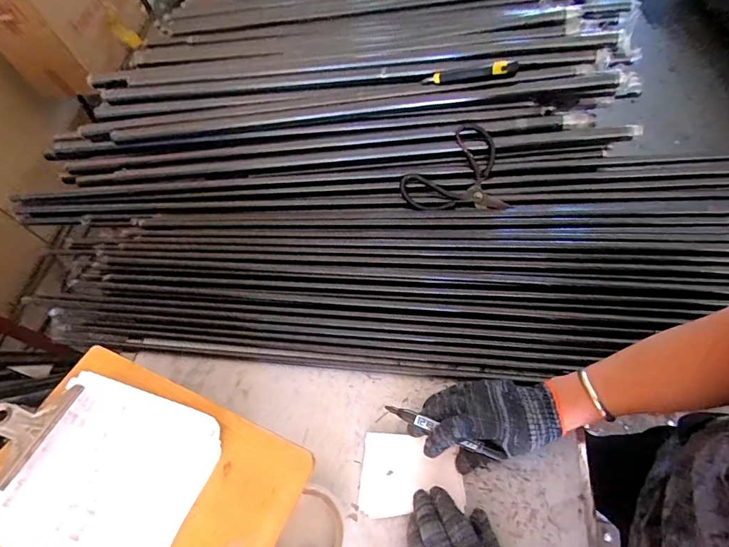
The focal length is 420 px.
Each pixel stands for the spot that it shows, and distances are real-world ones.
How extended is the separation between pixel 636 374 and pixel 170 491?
0.454 m

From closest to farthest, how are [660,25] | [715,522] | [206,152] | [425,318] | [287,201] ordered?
[715,522]
[425,318]
[287,201]
[206,152]
[660,25]

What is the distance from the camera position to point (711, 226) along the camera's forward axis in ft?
1.674

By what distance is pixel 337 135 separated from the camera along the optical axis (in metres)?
0.716

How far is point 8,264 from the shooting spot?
1741 millimetres

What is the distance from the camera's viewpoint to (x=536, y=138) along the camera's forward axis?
25.56 inches

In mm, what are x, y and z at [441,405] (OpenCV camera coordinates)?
(86, 144, 450)

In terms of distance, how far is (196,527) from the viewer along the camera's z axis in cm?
38.0

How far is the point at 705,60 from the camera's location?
6.073ft

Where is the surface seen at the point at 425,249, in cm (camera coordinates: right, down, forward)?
(8.7, -3.3, 57.2)

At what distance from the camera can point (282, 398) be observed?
1.776ft

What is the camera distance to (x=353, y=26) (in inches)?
34.80

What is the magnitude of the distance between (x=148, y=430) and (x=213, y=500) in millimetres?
98

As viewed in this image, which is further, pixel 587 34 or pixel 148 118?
pixel 148 118

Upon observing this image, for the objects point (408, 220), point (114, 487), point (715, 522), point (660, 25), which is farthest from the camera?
point (660, 25)

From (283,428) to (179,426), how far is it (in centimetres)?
13.5

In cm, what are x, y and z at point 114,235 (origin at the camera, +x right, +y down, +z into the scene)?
(-38.7, -6.0, 70.5)

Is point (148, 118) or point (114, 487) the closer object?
point (114, 487)

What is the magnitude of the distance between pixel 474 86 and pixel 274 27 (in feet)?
1.478

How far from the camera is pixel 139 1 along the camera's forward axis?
1.860 meters

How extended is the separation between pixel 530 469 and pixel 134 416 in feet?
1.361

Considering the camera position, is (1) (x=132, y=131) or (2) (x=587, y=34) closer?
(2) (x=587, y=34)

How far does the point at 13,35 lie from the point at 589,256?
6.083 feet
